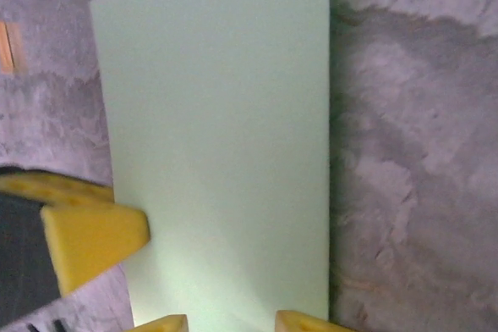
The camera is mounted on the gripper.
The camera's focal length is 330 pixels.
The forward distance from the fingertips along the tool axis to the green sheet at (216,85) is 3.3 centimeters.
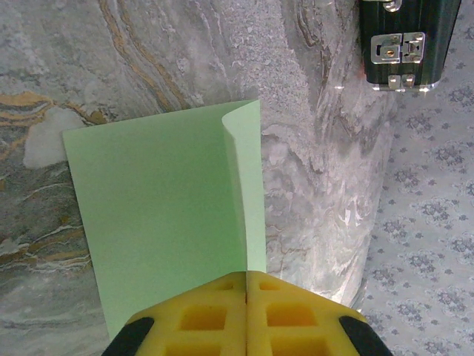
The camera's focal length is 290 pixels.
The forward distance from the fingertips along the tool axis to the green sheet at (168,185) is 2.5 centimeters.
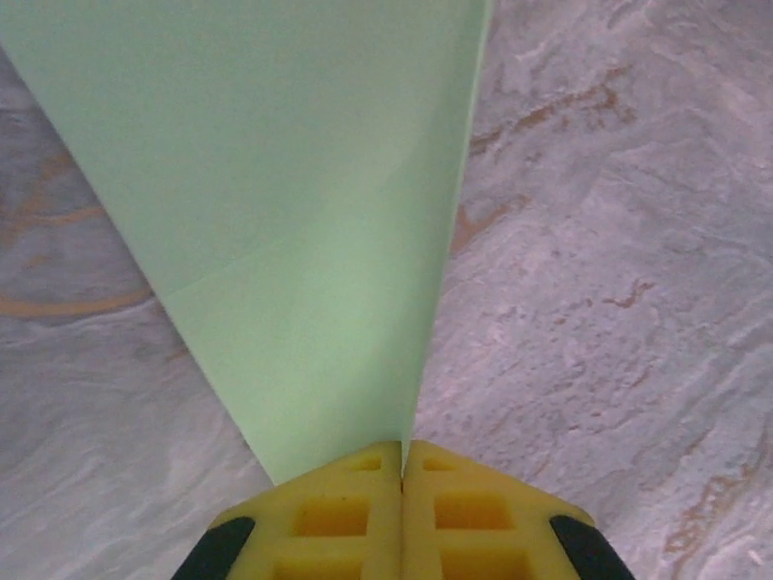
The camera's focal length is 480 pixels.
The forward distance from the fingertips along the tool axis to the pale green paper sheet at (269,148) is 2.4 centimeters.
